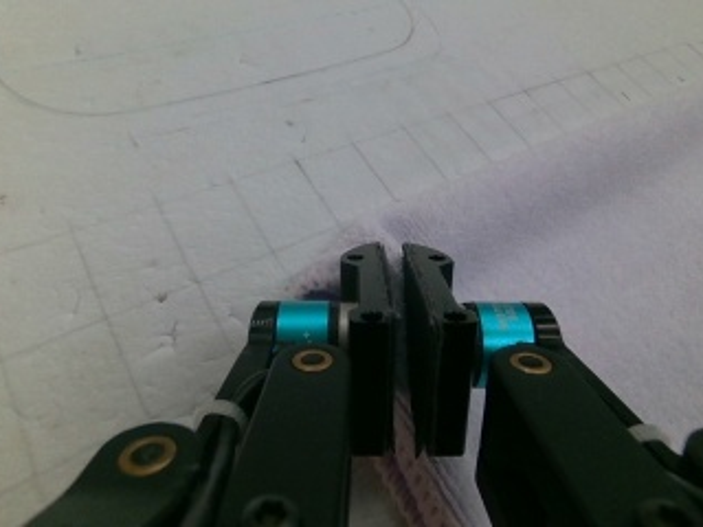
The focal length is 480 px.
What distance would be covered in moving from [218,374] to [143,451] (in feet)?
0.145

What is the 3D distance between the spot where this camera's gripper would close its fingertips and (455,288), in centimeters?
1.6

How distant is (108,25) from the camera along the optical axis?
14.6 cm

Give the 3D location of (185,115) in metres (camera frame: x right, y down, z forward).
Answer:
(-0.047, -0.042, 0.134)

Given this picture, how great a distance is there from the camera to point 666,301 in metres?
0.131

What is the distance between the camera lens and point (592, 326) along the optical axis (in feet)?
0.383

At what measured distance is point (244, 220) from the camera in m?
0.121

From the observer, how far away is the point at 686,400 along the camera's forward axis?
0.356 feet

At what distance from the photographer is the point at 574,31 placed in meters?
0.212

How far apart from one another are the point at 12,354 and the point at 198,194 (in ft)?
0.177

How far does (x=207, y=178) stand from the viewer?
4.90 inches

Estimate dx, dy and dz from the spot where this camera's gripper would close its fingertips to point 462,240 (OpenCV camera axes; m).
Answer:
(0.020, -0.013, 0.006)

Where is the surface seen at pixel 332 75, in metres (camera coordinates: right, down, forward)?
(-0.006, -0.062, 0.158)

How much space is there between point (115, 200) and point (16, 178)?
0.91 inches

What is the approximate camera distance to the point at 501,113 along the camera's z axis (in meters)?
0.168

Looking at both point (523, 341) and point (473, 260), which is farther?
point (473, 260)

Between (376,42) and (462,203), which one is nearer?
(462,203)

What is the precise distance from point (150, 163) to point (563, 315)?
0.364 ft

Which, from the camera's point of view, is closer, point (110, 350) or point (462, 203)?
point (110, 350)

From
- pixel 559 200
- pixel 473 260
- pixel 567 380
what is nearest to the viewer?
pixel 567 380

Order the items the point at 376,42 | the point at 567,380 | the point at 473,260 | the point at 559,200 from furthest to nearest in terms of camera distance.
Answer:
the point at 376,42
the point at 559,200
the point at 473,260
the point at 567,380

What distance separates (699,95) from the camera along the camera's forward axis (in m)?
0.202

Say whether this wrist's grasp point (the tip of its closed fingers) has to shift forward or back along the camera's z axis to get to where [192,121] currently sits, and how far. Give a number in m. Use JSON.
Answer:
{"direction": "forward", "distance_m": 0.020}

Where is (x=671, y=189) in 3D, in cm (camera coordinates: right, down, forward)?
(11.3, -2.6, 16.8)

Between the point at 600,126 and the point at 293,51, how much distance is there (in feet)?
0.373

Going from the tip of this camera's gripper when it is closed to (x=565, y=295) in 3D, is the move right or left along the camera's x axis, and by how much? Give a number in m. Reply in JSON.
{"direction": "right", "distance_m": 0.046}

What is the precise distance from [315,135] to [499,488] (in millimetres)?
106
